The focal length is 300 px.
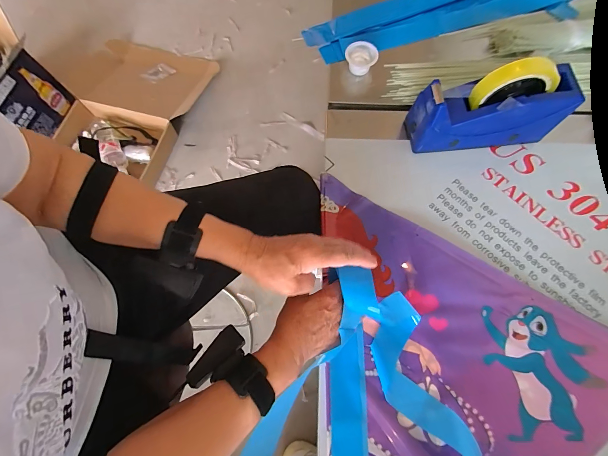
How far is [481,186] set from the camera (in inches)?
18.07

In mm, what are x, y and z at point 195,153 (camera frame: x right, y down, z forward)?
(-361, -248, 985)

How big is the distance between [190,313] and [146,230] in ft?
0.532

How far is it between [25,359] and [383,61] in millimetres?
594

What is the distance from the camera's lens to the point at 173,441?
247 millimetres

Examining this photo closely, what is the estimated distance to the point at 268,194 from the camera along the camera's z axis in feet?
1.442

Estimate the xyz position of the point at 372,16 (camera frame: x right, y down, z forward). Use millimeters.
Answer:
(123, -383, 537)

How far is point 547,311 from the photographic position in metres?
0.395

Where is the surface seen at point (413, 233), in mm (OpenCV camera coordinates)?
(159, 8, 433)

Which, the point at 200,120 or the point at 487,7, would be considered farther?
the point at 200,120

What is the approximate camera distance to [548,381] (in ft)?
1.230

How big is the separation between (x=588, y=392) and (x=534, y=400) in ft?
0.225

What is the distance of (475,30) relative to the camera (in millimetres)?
544

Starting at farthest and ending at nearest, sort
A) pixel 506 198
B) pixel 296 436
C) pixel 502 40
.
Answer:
pixel 296 436 > pixel 502 40 > pixel 506 198

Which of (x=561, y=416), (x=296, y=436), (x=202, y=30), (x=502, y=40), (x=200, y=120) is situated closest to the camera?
(x=561, y=416)

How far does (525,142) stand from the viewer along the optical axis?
470 mm

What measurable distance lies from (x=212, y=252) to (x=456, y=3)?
63.6 centimetres

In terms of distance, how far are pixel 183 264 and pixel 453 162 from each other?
0.423 metres

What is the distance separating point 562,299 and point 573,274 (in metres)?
0.042

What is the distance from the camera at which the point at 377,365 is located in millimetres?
389

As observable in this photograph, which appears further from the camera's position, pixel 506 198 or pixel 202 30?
pixel 202 30

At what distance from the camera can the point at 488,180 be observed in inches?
18.17

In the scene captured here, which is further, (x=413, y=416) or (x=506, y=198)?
(x=506, y=198)
